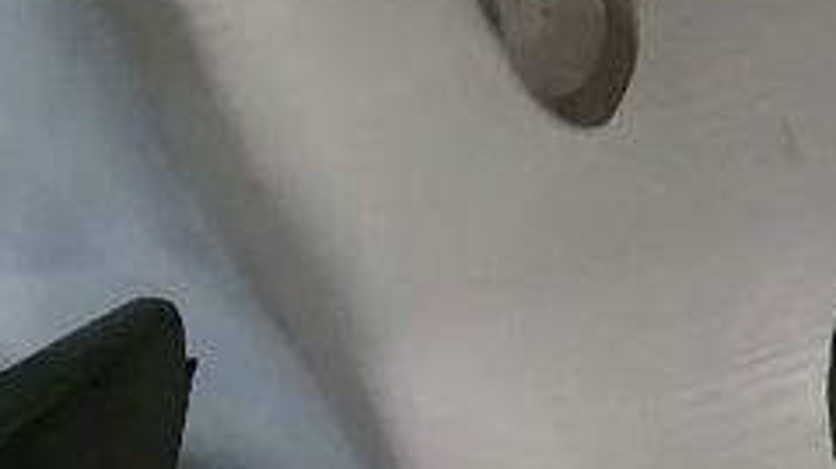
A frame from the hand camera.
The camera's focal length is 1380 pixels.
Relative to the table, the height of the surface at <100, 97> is 3.1 centimetres.
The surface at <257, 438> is 1.9 centimetres above the table.
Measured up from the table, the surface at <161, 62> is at 0.0 centimetres.
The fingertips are 9.4 centimetres off the table.
